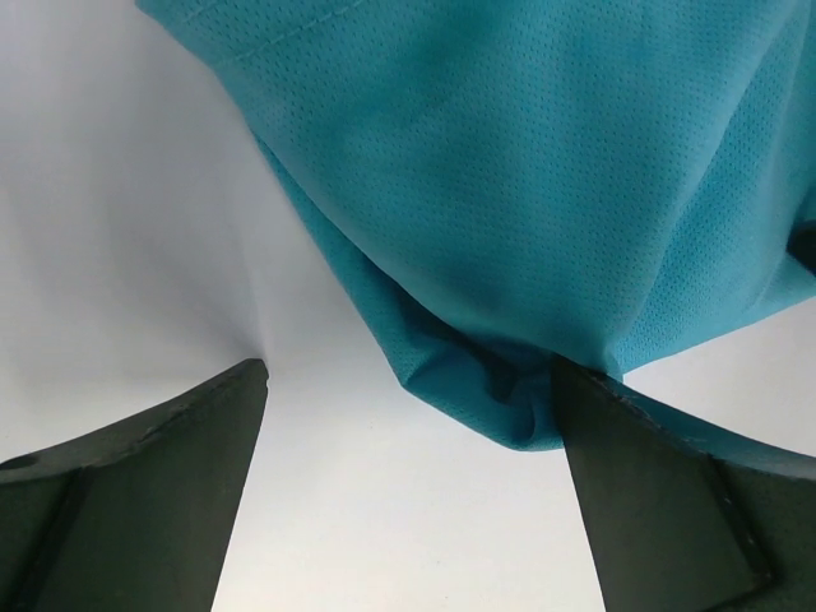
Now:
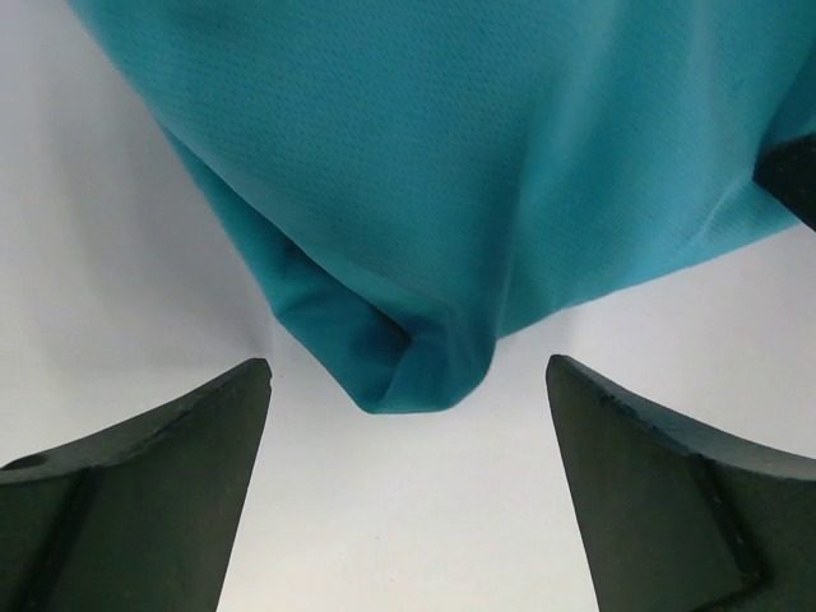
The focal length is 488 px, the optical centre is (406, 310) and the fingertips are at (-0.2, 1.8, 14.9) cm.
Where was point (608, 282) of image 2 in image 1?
[690, 338]
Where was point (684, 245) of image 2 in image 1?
[746, 310]
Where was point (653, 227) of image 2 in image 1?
[729, 295]
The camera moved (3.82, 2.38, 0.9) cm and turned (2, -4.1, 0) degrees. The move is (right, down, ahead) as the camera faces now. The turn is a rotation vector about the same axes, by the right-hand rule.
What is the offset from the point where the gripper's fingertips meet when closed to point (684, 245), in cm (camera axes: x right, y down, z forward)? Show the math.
Match in image 1: (746, 310)
Lens distortion: small
Corrected for the turn = (746, 310) rotated by (-2, 4.1, 0) degrees = (801, 328)
Disparity in x = 801 - 684 = 117 px
Pixels from centre = 801 - 406 = 395 px
Depth = (focal length * move right - pixels from centre * move ahead) / disparity = (488 * 3.82 - 395 * 0.9) / 117 = (1864.16 - 355.5) / 117 = 1508.66 / 117 = 12.9 cm
Right of the camera = (x - centre x) * depth / focal length = (684 - 406) * 12.9 / 488 = 7.3 cm
Down from the camera = (y - centre y) * depth / focal length = (245 - 310) * 12.9 / 488 = -1.7 cm
Offset = (right, down, depth) - fingertips = (7.3, -1.7, 12.9) - (-0.2, 1.8, 14.9) = (7.5, -3.5, -2.0) cm
Is that point where the fingertips would close? no
